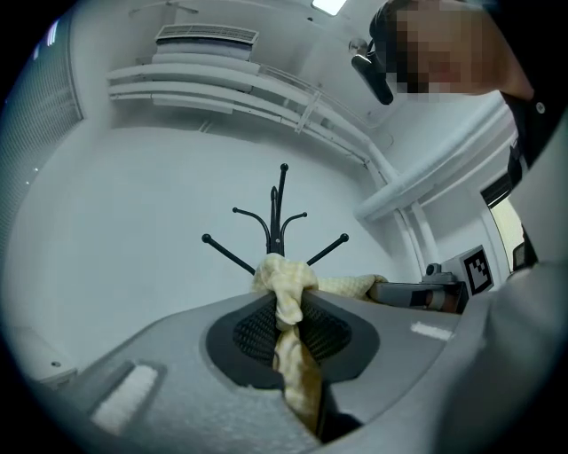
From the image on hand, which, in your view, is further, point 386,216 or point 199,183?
point 386,216

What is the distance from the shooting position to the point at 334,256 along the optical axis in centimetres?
98.9

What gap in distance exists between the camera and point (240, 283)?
64.5cm

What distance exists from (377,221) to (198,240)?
1.873 meters

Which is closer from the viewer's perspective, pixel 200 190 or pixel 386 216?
pixel 200 190

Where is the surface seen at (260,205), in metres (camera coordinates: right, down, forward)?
(-0.192, -0.133, 0.916)

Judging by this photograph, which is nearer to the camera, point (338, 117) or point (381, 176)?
point (338, 117)

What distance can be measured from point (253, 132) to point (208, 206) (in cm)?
105.0

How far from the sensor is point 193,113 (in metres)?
1.067

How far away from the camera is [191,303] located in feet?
1.636

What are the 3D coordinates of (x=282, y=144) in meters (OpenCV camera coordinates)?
(-0.061, -0.896, 1.383)

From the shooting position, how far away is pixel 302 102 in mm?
959

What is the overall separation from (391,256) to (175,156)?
2355 mm

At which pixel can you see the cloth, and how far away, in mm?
(289, 293), 93 mm

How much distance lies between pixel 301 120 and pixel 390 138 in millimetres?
1195

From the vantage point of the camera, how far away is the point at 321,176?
1411mm

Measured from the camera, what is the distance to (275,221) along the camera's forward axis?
438 mm

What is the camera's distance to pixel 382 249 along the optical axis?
134.0 cm
